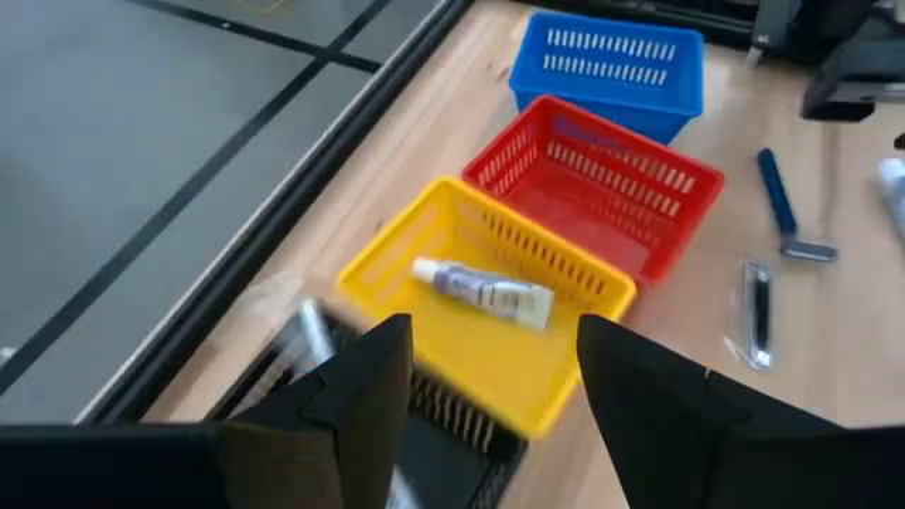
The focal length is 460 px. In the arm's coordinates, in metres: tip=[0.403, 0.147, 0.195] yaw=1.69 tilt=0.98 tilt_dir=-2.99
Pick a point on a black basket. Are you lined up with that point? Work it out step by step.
Black basket: pixel (460, 454)
Where the gripper would land if lowered straight down: (491, 479)
Offset right in the image ≈ -0.018 m
Offset up in the image ≈ 0.018 m
Image right, in the arm's axes = (cos(yaw), sin(yaw)) = (cos(1.69), sin(1.69)) = (-0.119, 0.993)
Image up, in the arm's axes = (-sin(yaw), cos(yaw)) = (-0.993, -0.119)
Move = offset right × image right + offset up × image up = -0.018 × (-0.119, 0.993) + 0.018 × (-0.993, -0.119) = (-0.016, -0.020) m
Goal = tip + move = (0.403, 0.147) + (-0.016, -0.020) = (0.387, 0.127) m
Distance to move = √((-0.016)² + (-0.020)²) = 0.026 m
Lined up (within 0.02 m)? 0.026 ≥ 0.02, so no
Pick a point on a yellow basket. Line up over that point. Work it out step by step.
Yellow basket: pixel (506, 362)
Where the gripper would land if lowered straight down: (491, 479)
Offset right in the image ≈ 0.014 m
Offset up in the image ≈ 0.076 m
Image right, in the arm's axes = (cos(yaw), sin(yaw)) = (cos(1.69), sin(1.69)) = (-0.119, 0.993)
Image up, in the arm's axes = (-sin(yaw), cos(yaw)) = (-0.993, -0.119)
Move = offset right × image right + offset up × image up = 0.014 × (-0.119, 0.993) + 0.076 × (-0.993, -0.119) = (-0.077, 0.005) m
Goal = tip + move = (0.403, 0.147) + (-0.077, 0.005) = (0.326, 0.152) m
Distance to move = √((-0.077)² + 0.005²) = 0.077 m
Lined up before the move (within 0.02 m)? 0.077 ≥ 0.02, so no
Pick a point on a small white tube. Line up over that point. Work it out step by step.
Small white tube: pixel (514, 299)
Where the gripper would land if lowered straight down: (491, 479)
Offset right in the image ≈ 0.019 m
Offset up in the image ≈ 0.110 m
Image right, in the arm's axes = (cos(yaw), sin(yaw)) = (cos(1.69), sin(1.69)) = (-0.119, 0.993)
Image up, in the arm's axes = (-sin(yaw), cos(yaw)) = (-0.993, -0.119)
Move = offset right × image right + offset up × image up = 0.019 × (-0.119, 0.993) + 0.110 × (-0.993, -0.119) = (-0.111, 0.006) m
Goal = tip + move = (0.403, 0.147) + (-0.111, 0.006) = (0.292, 0.153) m
Distance to move = √((-0.111)² + 0.006²) = 0.111 m
Lined up before the move (within 0.02 m)? 0.111 ≥ 0.02, so no
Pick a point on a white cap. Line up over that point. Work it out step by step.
White cap: pixel (426, 267)
Where the gripper would land if lowered straight down: (491, 479)
Offset right in the image ≈ -0.041 m
Offset up in the image ≈ 0.140 m
Image right, in the arm's axes = (cos(yaw), sin(yaw)) = (cos(1.69), sin(1.69)) = (-0.119, 0.993)
Image up, in the arm's axes = (-sin(yaw), cos(yaw)) = (-0.993, -0.119)
Move = offset right × image right + offset up × image up = -0.041 × (-0.119, 0.993) + 0.140 × (-0.993, -0.119) = (-0.134, -0.057) m
Goal = tip + move = (0.403, 0.147) + (-0.134, -0.057) = (0.269, 0.090) m
Distance to move = √((-0.134)² + (-0.057)²) = 0.146 m
Lined up before the move (within 0.02 m)? 0.146 ≥ 0.02, so no
